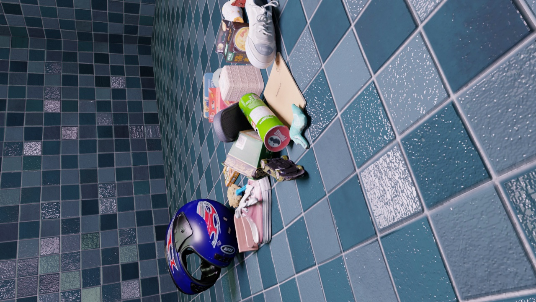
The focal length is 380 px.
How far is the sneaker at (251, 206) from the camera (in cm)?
113.1
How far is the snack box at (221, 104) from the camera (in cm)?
123.7
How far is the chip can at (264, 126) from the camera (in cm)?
103.6
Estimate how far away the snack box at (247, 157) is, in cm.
105.5
